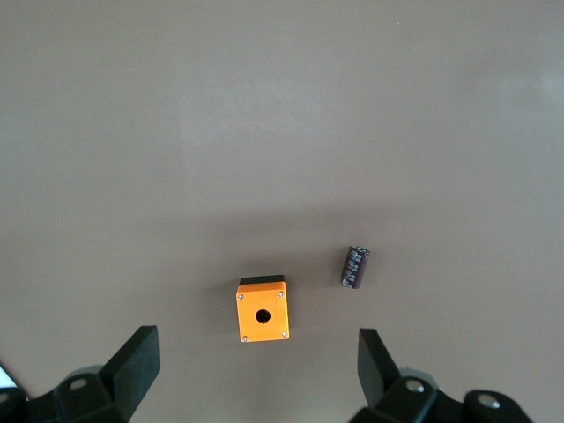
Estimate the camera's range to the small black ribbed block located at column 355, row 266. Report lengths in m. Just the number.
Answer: 0.521
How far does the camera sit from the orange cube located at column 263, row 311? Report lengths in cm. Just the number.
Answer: 51.3
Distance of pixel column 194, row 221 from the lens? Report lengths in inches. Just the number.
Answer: 20.9
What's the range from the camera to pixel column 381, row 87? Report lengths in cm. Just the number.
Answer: 50.1
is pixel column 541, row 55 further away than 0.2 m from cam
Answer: yes
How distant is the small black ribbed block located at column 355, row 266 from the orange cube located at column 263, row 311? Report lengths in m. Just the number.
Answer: 0.155
